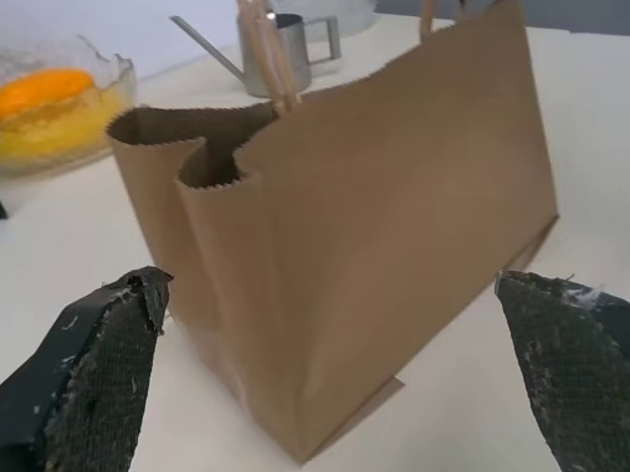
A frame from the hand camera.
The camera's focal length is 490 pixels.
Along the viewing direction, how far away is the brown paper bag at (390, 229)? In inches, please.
Around 8.3 inches
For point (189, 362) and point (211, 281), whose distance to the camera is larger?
Point (189, 362)
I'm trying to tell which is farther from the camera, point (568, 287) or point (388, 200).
Point (388, 200)
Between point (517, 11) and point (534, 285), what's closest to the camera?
Point (534, 285)
